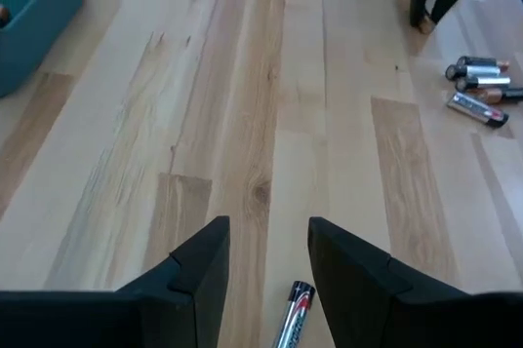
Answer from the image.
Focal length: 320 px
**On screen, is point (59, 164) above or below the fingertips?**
above

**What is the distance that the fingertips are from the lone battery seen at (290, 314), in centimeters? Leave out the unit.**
10.0

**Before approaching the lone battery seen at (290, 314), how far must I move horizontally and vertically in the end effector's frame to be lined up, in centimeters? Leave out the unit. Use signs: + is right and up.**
(1.9, -8.4)

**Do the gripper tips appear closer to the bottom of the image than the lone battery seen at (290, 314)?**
no

